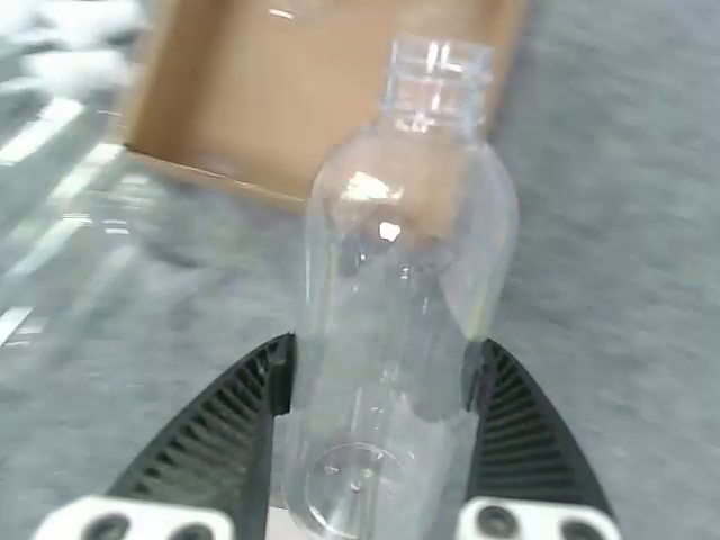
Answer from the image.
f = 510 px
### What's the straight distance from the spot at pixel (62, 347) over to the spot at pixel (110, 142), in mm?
109 millimetres

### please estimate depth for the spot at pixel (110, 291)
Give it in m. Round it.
0.26 metres

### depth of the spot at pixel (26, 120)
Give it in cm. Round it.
26 centimetres

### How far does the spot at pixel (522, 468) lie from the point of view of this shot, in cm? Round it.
9 centimetres

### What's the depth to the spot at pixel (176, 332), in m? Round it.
0.26 metres

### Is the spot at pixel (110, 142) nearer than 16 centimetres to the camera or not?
no

